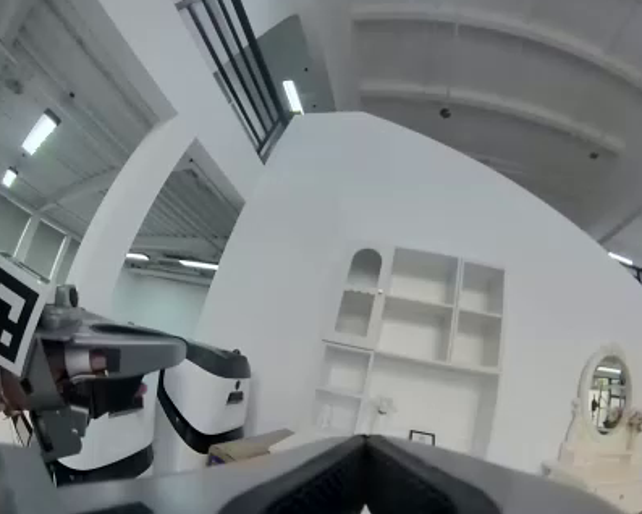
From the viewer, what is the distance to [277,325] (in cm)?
164.5

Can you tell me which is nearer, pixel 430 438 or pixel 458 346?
pixel 430 438

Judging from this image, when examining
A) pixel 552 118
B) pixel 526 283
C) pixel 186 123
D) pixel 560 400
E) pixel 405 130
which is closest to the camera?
pixel 560 400

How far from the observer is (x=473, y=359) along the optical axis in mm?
1188

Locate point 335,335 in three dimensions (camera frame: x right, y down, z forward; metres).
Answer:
(0.071, 0.415, 1.249)

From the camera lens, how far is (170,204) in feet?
10.248

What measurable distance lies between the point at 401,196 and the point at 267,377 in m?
1.677

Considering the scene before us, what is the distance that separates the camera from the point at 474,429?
0.986 m

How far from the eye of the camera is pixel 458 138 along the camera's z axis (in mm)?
4070

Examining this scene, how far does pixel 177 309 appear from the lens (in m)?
4.551

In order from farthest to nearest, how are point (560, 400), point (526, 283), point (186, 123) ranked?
point (186, 123)
point (526, 283)
point (560, 400)

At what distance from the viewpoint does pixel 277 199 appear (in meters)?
2.231

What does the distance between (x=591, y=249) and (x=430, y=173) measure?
1.509 m

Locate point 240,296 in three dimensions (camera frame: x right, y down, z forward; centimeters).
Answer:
(-62.4, 28.6, 185.3)

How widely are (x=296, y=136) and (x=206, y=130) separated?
1.082 meters

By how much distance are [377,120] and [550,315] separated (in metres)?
2.454

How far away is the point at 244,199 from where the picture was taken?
2372mm

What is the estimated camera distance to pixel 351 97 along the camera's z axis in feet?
14.695

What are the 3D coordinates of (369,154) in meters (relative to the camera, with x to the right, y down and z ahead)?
(0.420, -0.965, 2.232)

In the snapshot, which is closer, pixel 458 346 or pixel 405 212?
pixel 458 346

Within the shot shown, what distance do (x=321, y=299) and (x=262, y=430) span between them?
0.962 m

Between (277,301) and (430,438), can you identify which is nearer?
(430,438)

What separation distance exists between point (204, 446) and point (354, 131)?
280.5cm
